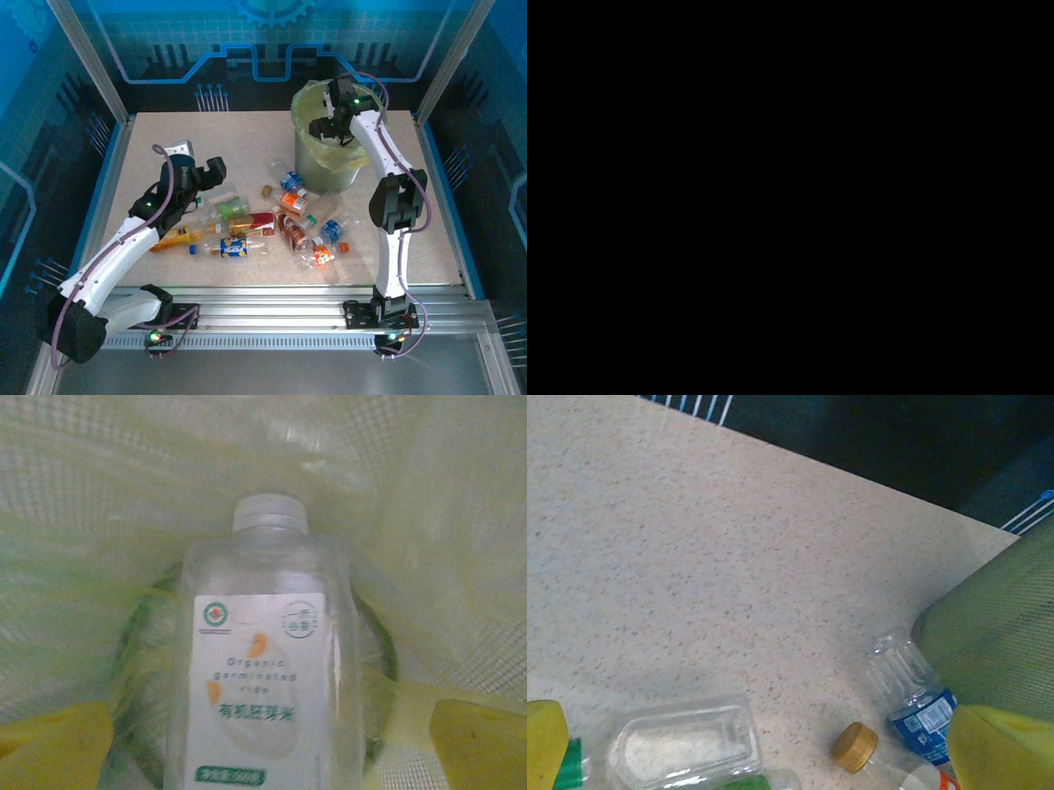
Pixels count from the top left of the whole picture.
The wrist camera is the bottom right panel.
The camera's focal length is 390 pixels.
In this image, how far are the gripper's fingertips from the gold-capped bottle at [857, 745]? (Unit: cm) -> 25.7 centimeters
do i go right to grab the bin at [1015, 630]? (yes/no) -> yes
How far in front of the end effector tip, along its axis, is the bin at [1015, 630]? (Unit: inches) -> 8.0 inches
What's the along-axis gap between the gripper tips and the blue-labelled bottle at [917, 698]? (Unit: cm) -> 19.8 centimeters
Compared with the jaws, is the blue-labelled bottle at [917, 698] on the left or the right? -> right
